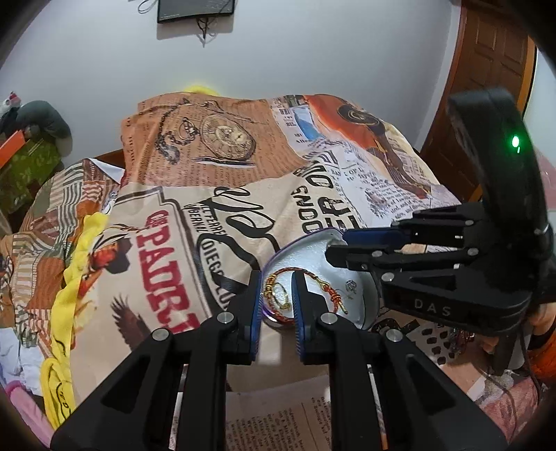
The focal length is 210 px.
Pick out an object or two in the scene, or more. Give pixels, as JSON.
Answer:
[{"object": "yellow cloth", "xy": [70, 295]}, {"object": "gold ring", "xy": [280, 295]}, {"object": "wooden door", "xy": [487, 76]}]

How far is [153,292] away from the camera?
0.493 ft

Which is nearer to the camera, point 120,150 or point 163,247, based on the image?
point 163,247

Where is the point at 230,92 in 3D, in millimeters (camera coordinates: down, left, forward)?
(-775, 282, 1068)

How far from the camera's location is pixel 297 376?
0.135 metres

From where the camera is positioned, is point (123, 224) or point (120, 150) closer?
point (123, 224)

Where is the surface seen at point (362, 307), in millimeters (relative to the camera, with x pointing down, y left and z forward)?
(71, -70, 160)

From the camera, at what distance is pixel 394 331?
0.066 meters

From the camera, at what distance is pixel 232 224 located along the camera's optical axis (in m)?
0.229

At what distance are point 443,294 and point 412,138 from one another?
2325 mm

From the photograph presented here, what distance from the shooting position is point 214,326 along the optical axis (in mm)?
73

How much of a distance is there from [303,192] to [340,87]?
137.3 cm

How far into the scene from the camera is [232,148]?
0.415 metres

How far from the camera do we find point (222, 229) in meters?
0.220

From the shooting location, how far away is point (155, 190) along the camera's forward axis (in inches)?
12.50

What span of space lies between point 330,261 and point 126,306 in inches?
7.05

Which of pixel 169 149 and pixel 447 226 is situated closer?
pixel 447 226

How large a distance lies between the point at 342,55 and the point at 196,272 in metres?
1.512
